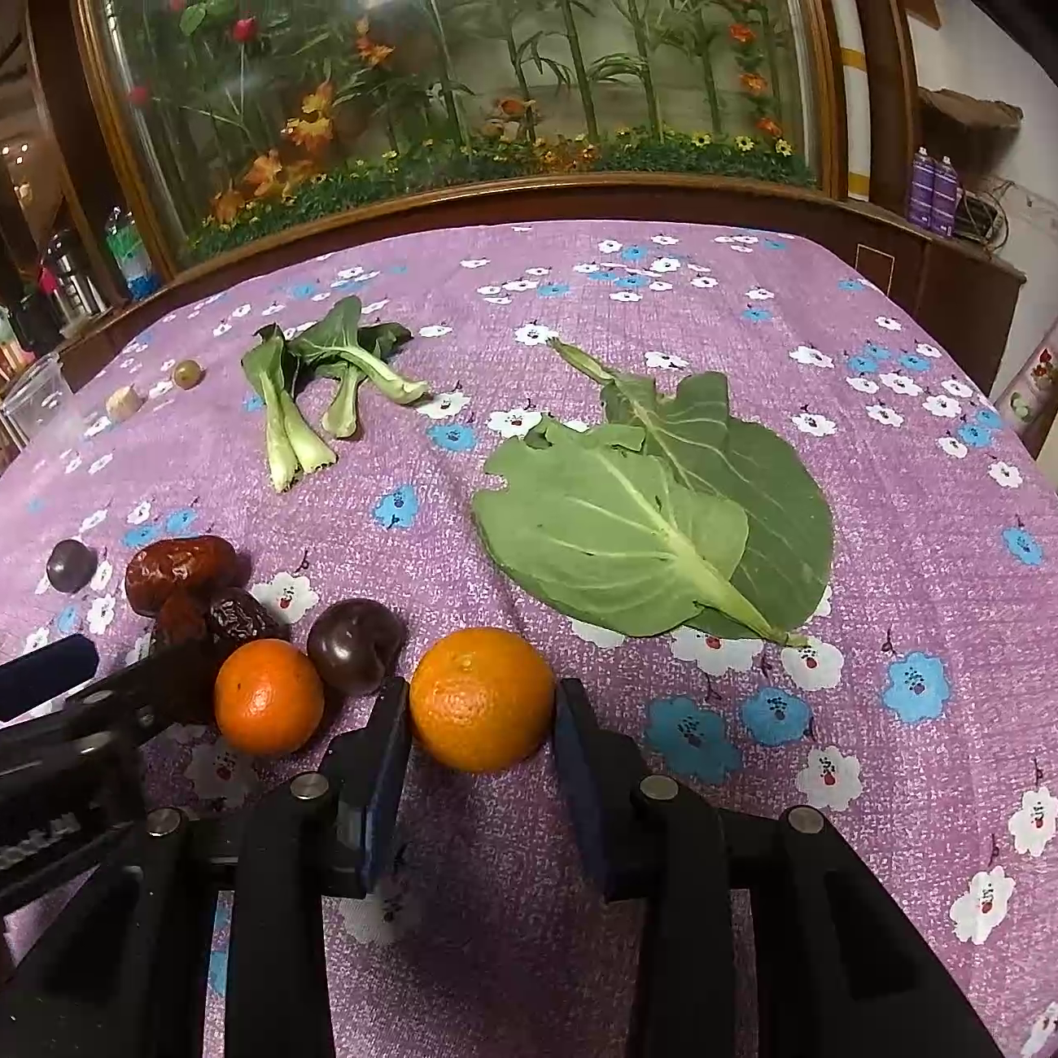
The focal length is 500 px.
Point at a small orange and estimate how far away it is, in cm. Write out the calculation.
Location: (483, 688)
Edge pixels: (409, 699), (553, 699)
Size in the image = 553 - 409 = 144 px
True size ~ 3.2 cm
Distance = focal length * true size / size in the image = 500 * 3.2 / 144 = 11.1 cm
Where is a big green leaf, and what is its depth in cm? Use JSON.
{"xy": [596, 526], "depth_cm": 15.0}
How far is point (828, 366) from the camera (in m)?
0.212
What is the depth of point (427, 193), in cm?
93.5
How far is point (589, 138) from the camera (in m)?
0.818
